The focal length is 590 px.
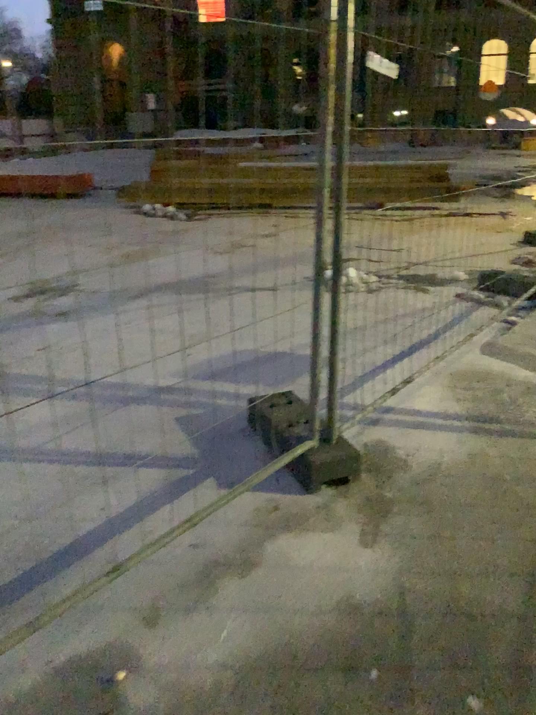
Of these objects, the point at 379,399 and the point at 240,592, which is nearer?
the point at 240,592

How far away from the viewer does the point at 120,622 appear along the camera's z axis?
5.69ft

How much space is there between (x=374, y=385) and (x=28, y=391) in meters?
1.94

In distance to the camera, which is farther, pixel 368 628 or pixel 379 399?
pixel 379 399

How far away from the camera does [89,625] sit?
1.72 m

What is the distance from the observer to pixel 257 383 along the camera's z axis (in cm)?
325

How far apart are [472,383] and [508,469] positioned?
3.04 ft

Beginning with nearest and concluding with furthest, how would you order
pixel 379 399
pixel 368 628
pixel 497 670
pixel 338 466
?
pixel 497 670 < pixel 368 628 < pixel 338 466 < pixel 379 399

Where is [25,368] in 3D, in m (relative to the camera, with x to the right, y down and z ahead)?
(-1.44, 0.11, 3.54)

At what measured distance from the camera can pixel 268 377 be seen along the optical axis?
10.9 feet

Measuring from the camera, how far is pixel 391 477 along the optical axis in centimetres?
248

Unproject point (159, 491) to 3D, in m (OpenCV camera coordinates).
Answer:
(-0.42, 0.56, 2.33)

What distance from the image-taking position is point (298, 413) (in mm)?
2705

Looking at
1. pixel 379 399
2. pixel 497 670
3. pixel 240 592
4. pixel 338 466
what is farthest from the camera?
pixel 379 399

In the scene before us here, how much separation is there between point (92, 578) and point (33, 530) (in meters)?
0.40

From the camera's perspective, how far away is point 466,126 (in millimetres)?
3057

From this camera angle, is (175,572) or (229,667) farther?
(175,572)

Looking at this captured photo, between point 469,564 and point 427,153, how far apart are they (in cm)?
179

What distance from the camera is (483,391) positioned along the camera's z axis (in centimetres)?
331

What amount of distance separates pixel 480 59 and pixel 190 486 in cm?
262

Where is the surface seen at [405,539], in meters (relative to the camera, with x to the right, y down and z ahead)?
(0.49, 0.67, 2.11)

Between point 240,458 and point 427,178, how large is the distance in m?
1.59

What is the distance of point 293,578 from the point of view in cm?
192
